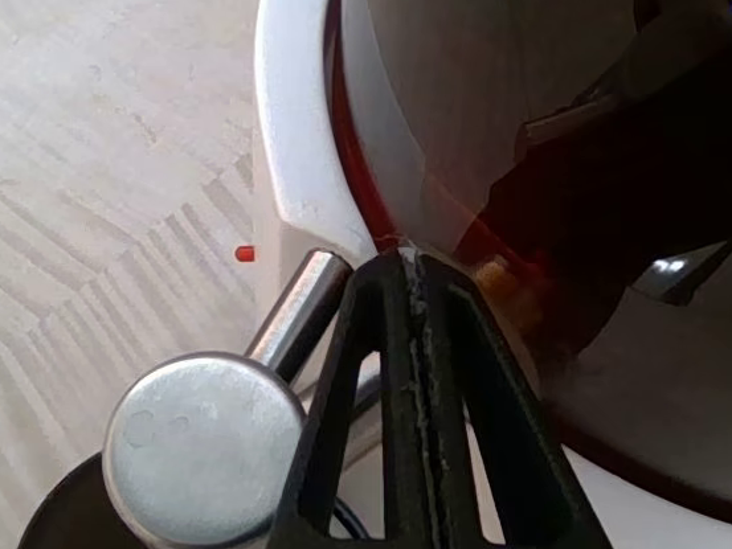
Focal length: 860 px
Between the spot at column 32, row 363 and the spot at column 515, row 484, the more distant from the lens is the spot at column 32, row 363.
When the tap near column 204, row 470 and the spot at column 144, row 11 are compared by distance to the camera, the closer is the tap near column 204, row 470.
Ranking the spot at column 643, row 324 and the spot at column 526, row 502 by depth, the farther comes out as the spot at column 643, row 324.
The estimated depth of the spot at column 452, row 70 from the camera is 12.0 cm.
